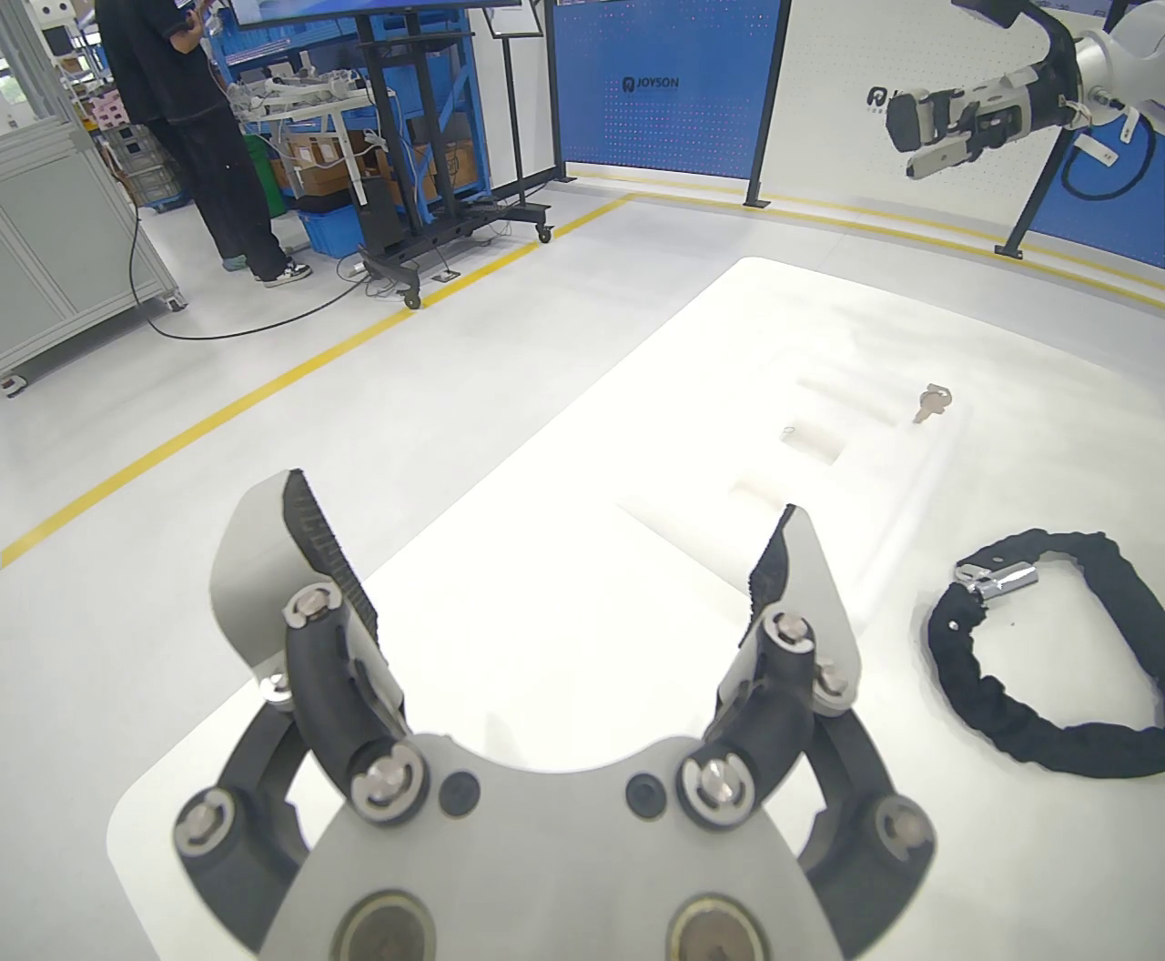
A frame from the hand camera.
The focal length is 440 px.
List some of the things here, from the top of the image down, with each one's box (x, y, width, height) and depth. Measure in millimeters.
blue plastic bin: [210, 8, 145, 60], 2401 mm
black monitor stand: [355, 11, 197, 298], 2329 mm
cardboard box: [286, 134, 56, 33], 2342 mm
green bin: [245, 135, 42, 82], 2608 mm
cardboard box: [296, 164, 54, 32], 2302 mm
blue plastic bin: [299, 205, 64, 54], 2409 mm
metal key: [913, 383, 39, 41], 376 mm

